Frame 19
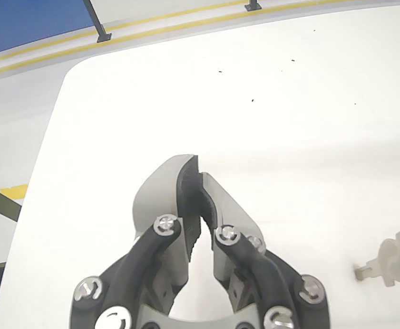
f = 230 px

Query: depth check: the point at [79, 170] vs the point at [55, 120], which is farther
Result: point at [55, 120]
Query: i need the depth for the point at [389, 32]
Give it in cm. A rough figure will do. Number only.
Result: 33
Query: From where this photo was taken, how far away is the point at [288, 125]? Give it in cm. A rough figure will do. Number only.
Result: 25
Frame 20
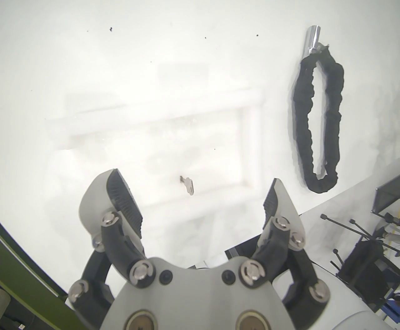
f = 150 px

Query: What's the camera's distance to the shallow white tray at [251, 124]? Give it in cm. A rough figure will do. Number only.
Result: 20
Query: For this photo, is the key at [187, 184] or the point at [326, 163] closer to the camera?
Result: key at [187, 184]
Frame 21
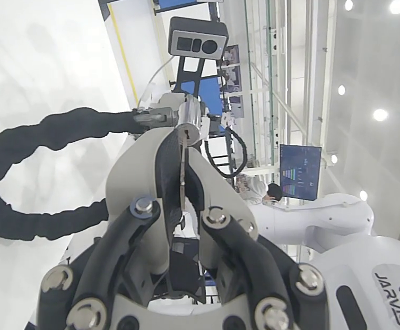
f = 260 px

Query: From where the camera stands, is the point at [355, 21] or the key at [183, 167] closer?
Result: key at [183, 167]
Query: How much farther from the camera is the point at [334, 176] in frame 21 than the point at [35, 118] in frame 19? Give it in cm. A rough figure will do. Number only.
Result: 392
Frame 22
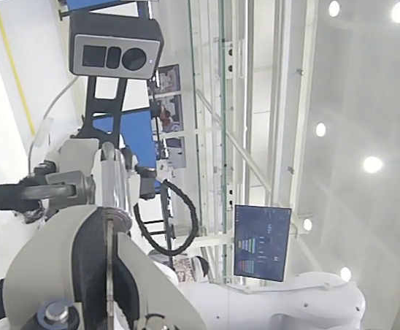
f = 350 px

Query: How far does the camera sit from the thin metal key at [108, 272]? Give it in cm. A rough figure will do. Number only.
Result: 11
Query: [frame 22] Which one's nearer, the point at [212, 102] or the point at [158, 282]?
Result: point at [158, 282]
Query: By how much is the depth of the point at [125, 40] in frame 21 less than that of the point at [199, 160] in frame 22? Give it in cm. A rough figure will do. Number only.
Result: 295
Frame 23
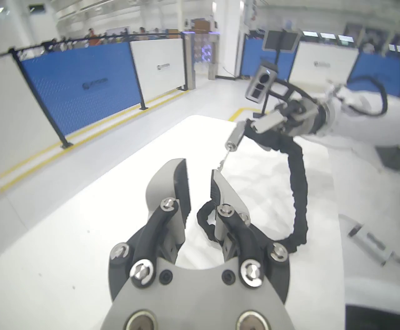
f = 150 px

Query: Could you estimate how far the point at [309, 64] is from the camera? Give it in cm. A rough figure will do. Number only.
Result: 282
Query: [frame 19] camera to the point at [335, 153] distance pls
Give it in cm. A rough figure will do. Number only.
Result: 22
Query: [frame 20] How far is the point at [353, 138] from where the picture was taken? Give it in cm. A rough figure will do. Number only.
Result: 30
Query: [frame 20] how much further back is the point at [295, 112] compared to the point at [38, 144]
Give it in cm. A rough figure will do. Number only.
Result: 6
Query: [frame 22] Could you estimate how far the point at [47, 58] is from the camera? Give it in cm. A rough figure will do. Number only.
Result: 346
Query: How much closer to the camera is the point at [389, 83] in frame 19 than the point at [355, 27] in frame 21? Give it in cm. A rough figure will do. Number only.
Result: 385
